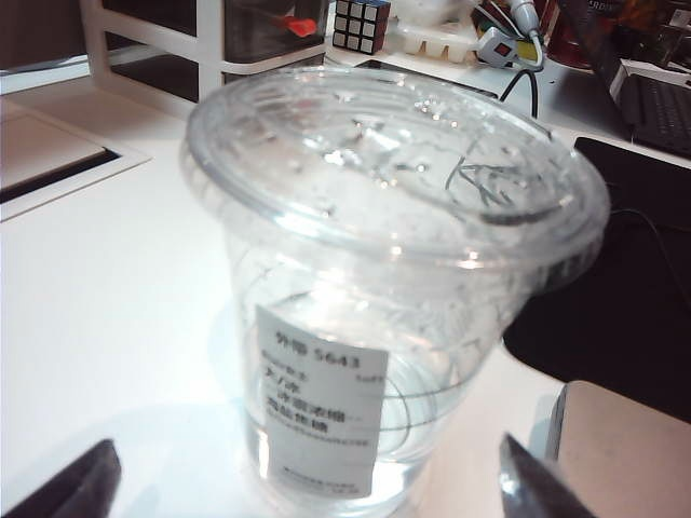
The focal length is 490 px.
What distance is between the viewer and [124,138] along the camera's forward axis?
352 millimetres

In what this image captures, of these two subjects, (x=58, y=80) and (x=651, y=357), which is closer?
(x=651, y=357)

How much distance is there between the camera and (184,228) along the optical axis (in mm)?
279

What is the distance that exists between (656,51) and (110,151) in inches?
34.13

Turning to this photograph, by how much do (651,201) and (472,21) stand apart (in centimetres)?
50.7

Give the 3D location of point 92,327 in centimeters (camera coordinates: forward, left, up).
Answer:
(21.1, 11.2, -2.9)

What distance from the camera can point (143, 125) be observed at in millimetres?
374

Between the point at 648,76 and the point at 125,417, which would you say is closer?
the point at 125,417

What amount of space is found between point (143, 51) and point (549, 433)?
0.385m

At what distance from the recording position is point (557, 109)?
574mm

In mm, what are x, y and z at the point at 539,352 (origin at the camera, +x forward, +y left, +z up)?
(234, -88, -44)

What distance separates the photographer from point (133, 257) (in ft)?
0.826

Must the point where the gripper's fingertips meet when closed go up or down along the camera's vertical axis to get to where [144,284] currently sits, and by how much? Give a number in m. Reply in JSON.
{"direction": "up", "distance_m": 0.026}

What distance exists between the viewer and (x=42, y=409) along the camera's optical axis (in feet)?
0.580

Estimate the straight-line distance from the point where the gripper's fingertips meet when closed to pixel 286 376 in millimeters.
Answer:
23

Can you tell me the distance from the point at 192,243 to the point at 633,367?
9.12 inches

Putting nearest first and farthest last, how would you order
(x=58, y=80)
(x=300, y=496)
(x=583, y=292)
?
1. (x=300, y=496)
2. (x=583, y=292)
3. (x=58, y=80)

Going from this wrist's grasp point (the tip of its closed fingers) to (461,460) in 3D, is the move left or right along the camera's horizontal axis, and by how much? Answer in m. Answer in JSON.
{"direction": "right", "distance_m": 0.050}

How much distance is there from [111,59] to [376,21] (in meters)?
0.339

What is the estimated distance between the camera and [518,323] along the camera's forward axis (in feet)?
0.814

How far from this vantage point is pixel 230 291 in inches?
9.56

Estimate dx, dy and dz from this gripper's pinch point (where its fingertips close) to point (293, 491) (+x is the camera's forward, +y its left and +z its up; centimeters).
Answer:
(5.7, 1.0, -3.3)

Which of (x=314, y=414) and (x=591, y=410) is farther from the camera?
(x=591, y=410)

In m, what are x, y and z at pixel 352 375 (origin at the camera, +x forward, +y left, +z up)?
(0.105, 0.000, -0.025)

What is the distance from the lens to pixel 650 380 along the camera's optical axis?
22.9cm

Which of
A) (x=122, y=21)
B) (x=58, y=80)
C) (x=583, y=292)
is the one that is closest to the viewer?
(x=583, y=292)

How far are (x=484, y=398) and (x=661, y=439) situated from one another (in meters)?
0.066
